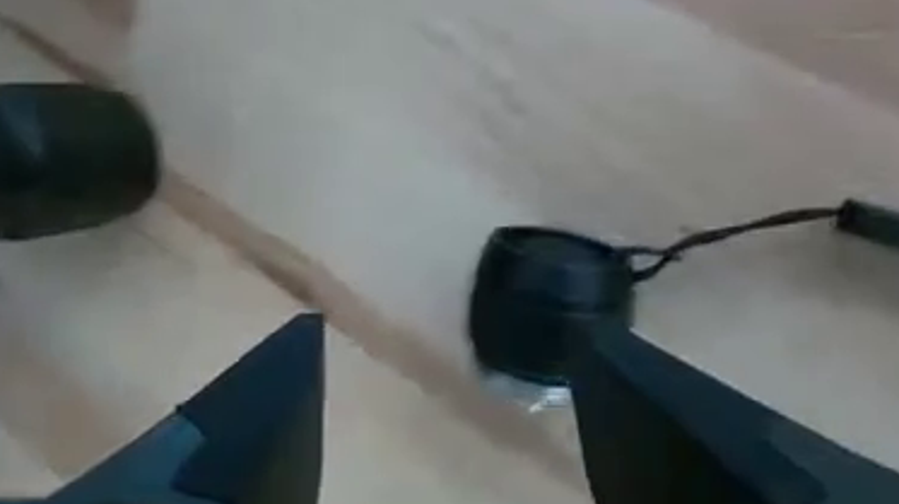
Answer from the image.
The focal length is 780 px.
[request] How far do I need to slide sideways to line up with the tail cap at (541, 314) in centimeters?
[reply] right: 1.8
[request] Find the depth of the tail cap at (541, 314). Answer in centimeters. Leave out the unit.
[reply] 14.7
